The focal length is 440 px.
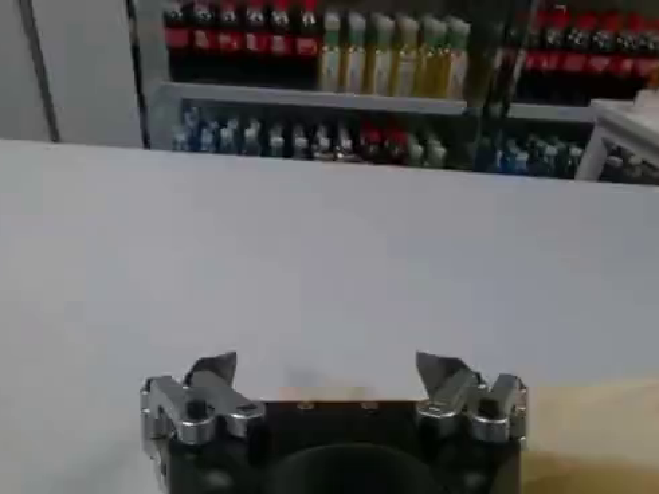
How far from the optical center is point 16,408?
0.238m

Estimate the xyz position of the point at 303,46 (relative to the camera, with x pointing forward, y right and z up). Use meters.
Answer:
(1.219, -0.072, 0.551)

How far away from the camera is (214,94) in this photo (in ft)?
4.040

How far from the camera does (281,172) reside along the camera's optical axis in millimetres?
569

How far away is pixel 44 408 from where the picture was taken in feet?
0.788

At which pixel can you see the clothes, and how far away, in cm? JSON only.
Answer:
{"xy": [623, 431], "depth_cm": 27.2}

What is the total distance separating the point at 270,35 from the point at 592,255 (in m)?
1.036

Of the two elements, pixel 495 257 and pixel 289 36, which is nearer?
pixel 495 257

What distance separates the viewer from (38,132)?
1858mm

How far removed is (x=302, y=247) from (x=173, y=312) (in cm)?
14.0

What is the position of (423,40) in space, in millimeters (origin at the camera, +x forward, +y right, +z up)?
(1265, 261, 578)

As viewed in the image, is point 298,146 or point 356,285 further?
point 298,146

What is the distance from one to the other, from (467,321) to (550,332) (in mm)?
63

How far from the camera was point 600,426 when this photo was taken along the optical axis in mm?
273

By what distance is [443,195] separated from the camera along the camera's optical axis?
1.818 ft

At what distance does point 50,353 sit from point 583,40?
1.478 m

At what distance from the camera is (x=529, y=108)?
1304 millimetres

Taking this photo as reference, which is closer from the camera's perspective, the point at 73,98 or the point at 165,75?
the point at 165,75
